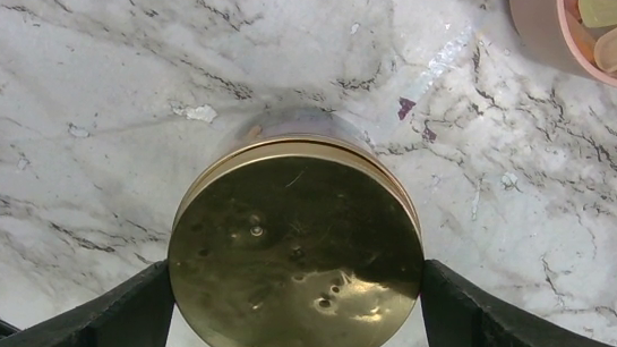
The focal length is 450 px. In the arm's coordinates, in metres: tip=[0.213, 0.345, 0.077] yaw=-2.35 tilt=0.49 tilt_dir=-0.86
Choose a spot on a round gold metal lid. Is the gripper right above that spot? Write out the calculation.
Round gold metal lid: at (297, 257)
Where the gripper would land: (302, 271)
Error right in the image ~ -0.001 m
Error up in the image ~ 0.008 m
Image right, in the arm's axes = (cos(yaw), sin(yaw)) = (cos(-2.35), sin(-2.35)) = (-0.703, -0.711)
Image up, in the arm's axes = (-sin(yaw), cos(yaw)) = (0.711, -0.703)
Move = error right * image right + error up * image up = -0.001 * (-0.703, -0.711) + 0.008 * (0.711, -0.703) = (0.006, -0.005) m
Goal = tip + move = (0.213, 0.345) + (0.006, -0.005) = (0.219, 0.340) m
Distance to move = sqrt(0.006**2 + (-0.005)**2) = 0.008 m
Lined up (within 0.02 m)? 0.008 < 0.02, so yes
